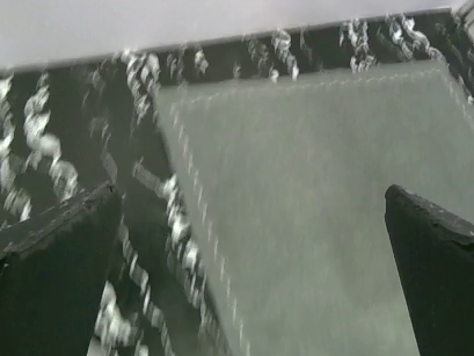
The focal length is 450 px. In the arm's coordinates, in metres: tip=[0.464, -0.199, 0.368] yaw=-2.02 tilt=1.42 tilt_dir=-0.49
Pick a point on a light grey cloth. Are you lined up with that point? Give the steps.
Light grey cloth: pixel (286, 166)
Going straight down, the gripper lands at: (152, 337)
Gap right in the picture ≈ 0.141 m
Gap up in the picture ≈ 0.208 m
Picture right, in the arm's axes = (cos(yaw), sin(yaw)) = (cos(-2.02), sin(-2.02)) = (-0.434, -0.901)
Picture up, in the arm's axes = (-sin(yaw), cos(yaw)) = (0.901, -0.434)
Move = gap right × picture right + gap up × picture up = 0.141 × (-0.434, -0.901) + 0.208 × (0.901, -0.434) = (0.126, -0.217) m
Target = tip + move = (0.464, -0.199) + (0.126, -0.217) = (0.590, -0.416) m
Length of the move = √(0.126² + (-0.217)²) = 0.251 m
Lined up (within 0.02 m)? 0.251 ≥ 0.02, so no
